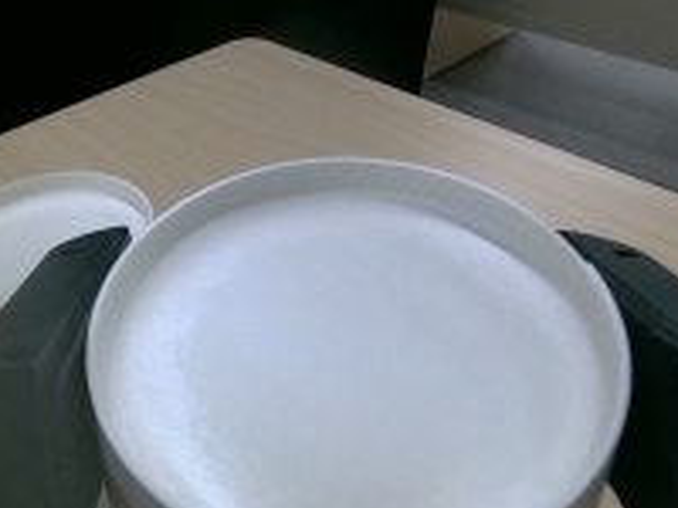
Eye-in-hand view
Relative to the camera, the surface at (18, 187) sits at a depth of 7.2 inches.
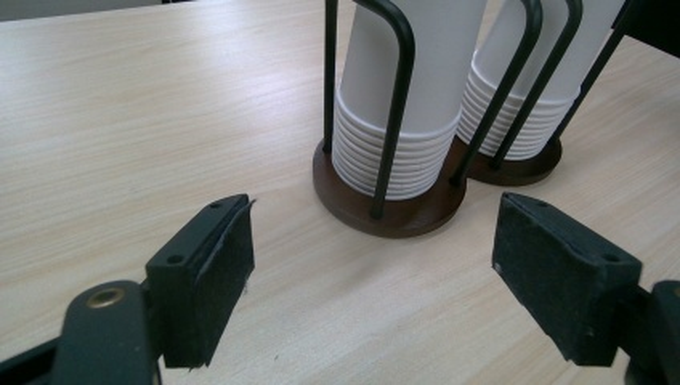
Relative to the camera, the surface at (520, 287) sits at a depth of 3.5 inches.
